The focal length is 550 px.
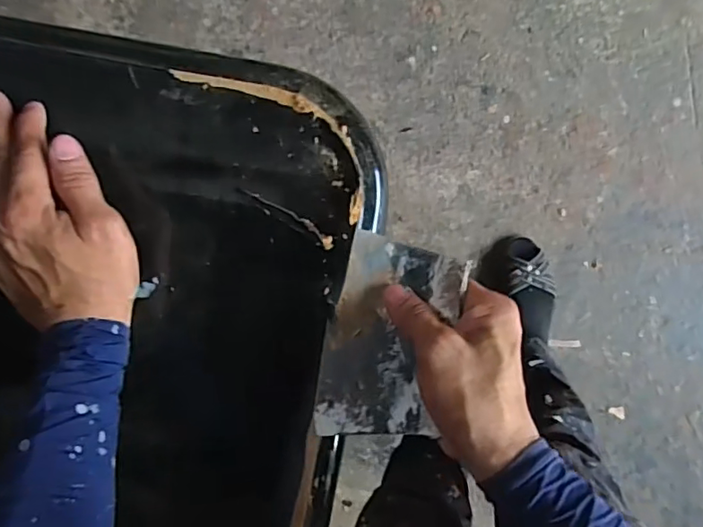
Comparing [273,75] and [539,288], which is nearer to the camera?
[273,75]

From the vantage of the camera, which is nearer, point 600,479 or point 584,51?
point 600,479

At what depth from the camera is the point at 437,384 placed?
32.6cm

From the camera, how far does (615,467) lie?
114.7 cm

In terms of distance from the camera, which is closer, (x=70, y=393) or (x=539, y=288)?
(x=70, y=393)

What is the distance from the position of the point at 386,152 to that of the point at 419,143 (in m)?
0.069

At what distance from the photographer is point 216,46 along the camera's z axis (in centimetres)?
109.4

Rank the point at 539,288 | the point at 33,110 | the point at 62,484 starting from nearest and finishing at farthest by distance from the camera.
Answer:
1. the point at 62,484
2. the point at 33,110
3. the point at 539,288

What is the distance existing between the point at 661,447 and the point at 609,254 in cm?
42.4

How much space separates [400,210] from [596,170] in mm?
400

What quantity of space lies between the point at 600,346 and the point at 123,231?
3.409ft

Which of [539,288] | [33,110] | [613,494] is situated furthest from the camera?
[539,288]

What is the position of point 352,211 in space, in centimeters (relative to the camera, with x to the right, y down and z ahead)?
(0.1, -3.5, 37.8)

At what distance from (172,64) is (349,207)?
0.155 m

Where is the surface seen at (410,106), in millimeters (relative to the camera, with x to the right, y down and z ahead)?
(117, -313, 1099)

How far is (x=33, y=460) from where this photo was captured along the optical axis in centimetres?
29.5

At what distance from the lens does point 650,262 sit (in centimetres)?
112.3

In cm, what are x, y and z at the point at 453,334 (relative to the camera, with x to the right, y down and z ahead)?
(6.1, 4.3, 33.1)

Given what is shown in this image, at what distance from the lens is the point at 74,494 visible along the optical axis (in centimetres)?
29.6

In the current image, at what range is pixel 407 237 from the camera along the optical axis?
1.118 m

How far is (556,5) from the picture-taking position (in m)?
1.070

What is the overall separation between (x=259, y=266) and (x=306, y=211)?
0.168 feet

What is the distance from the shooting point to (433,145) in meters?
1.107
